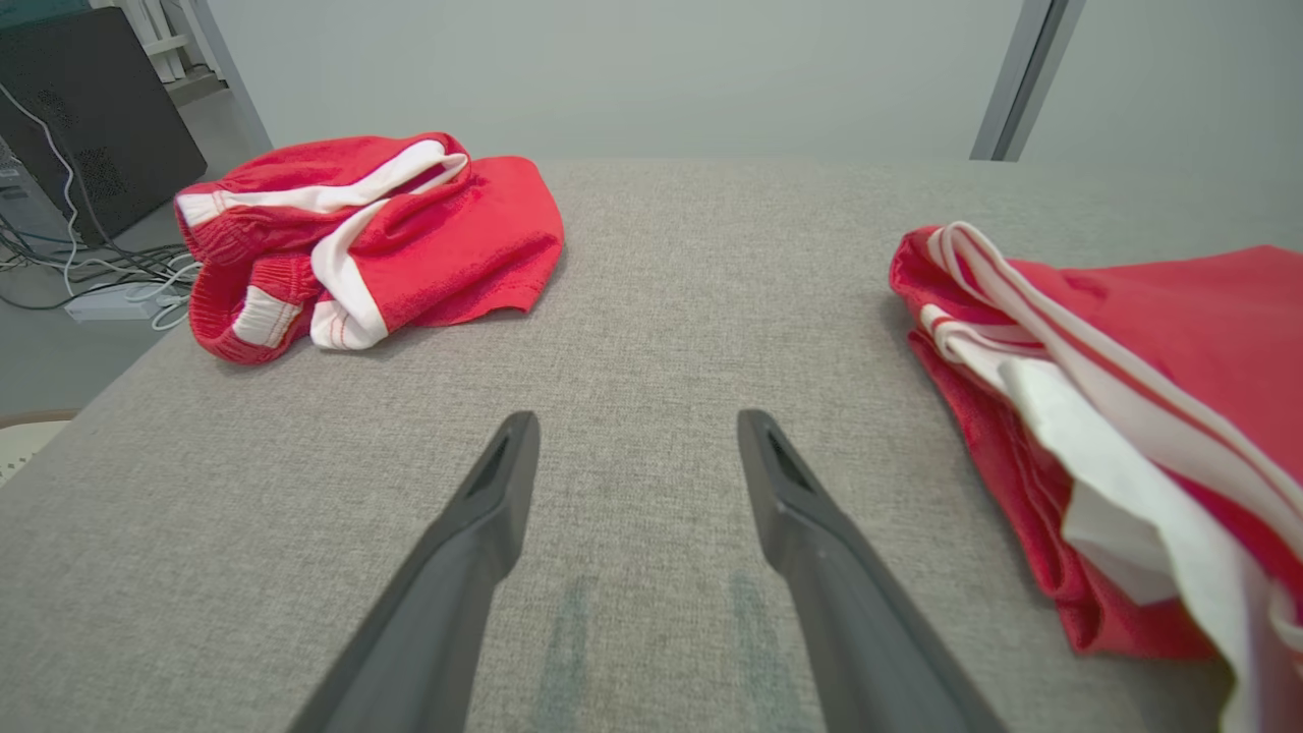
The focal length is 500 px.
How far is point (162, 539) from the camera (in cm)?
16.5
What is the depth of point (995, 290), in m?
0.162
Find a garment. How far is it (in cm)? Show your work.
Position in the image: (363, 235)
Edges: (204, 264), (559, 214)
Size in the image = √((559 − 204)² + (264 − 214)²) = 359 px
Actual size ≈ 15.7 cm
Distance = focal length × actual size ÷ size in the image = 500 × 15.7 ÷ 359 = 21.9 cm
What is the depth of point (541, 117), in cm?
64.5
